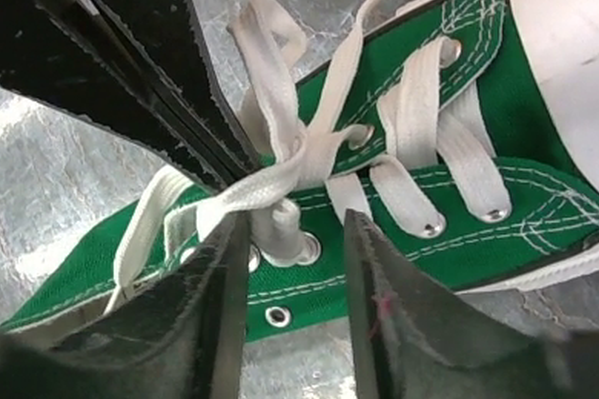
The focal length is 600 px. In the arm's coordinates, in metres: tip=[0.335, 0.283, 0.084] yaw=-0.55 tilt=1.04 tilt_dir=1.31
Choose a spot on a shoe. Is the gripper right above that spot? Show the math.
Shoe: pixel (547, 114)
Where the gripper would land: (316, 228)
Error right in the image ≈ 0.058 m
Error up in the image ≈ 0.028 m
Image right, in the arm's axes = (cos(yaw), sin(yaw)) = (cos(-0.55), sin(-0.55)) = (0.853, -0.523)
Image up, in the arm's axes = (-sin(yaw), cos(yaw)) = (0.523, 0.853)
Move = error right × image right + error up × image up = 0.058 × (0.853, -0.523) + 0.028 × (0.523, 0.853) = (0.064, -0.006) m
Target = tip + move = (0.335, 0.283) + (0.064, -0.006) = (0.399, 0.277) m
Distance to move = √(0.064² + (-0.006)²) = 0.064 m
Lined up (within 0.02 m)? 0.064 ≥ 0.02, so no
